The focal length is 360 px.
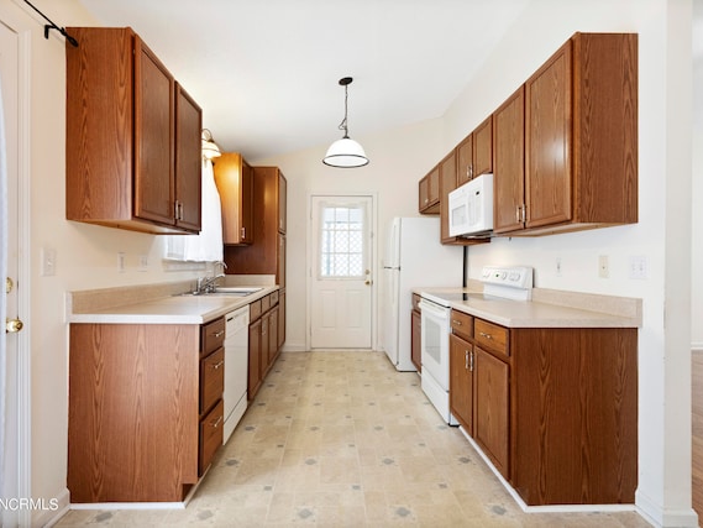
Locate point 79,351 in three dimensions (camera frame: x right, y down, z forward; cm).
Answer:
(-128, 41, 166)

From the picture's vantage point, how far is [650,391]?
164 cm

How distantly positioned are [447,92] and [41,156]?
3.70 metres

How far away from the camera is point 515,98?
86.6 inches

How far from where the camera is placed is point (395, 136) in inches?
186

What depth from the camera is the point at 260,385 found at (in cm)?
315

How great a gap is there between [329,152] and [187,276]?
163 cm

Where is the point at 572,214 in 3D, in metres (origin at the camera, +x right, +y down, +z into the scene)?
(1.05, -0.23, 1.71)

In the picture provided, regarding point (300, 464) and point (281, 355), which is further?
point (281, 355)

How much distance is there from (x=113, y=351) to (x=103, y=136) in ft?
3.32

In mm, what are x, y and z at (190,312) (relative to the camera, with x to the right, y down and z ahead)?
(-822, 247, 1810)

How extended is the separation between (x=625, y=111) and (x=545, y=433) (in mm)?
1557

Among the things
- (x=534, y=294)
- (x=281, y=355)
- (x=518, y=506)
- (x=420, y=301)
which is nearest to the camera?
(x=518, y=506)

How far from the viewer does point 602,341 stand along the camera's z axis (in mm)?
1697

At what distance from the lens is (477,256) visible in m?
3.70

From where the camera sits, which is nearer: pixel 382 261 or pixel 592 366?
pixel 592 366

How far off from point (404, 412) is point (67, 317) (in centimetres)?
229

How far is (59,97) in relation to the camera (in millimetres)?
1610

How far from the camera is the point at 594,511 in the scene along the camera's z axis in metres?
1.68

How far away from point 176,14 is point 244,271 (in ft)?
8.46

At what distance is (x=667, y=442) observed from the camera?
158 cm

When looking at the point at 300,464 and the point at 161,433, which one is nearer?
the point at 161,433

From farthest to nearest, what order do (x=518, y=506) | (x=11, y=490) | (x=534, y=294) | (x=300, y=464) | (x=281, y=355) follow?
(x=281, y=355), (x=534, y=294), (x=300, y=464), (x=518, y=506), (x=11, y=490)
